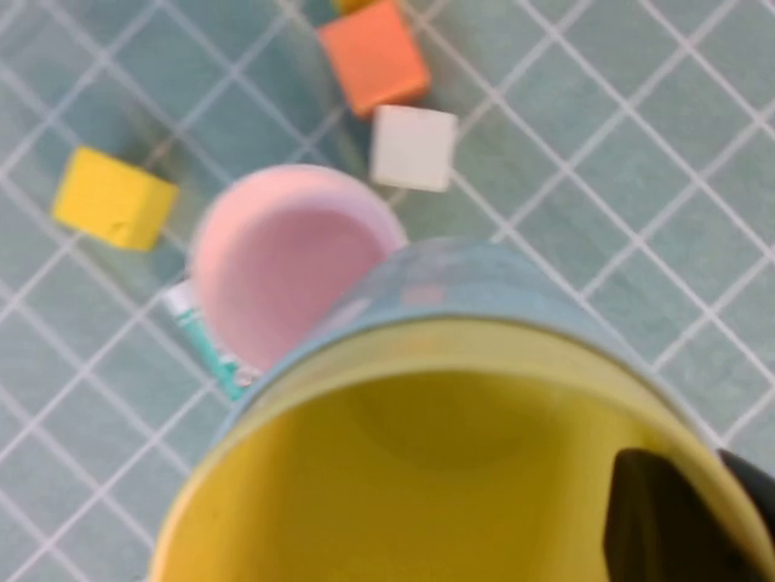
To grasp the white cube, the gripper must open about 1.5 inches.
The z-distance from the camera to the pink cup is 13.2 inches.
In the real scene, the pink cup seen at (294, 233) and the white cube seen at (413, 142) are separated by 2.7 inches, point to point.
